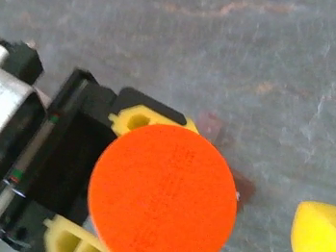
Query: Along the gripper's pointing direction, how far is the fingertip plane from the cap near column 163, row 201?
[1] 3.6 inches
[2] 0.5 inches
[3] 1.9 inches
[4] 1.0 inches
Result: [4] 1.0 inches
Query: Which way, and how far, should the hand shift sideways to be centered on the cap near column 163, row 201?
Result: 0.4 inches right
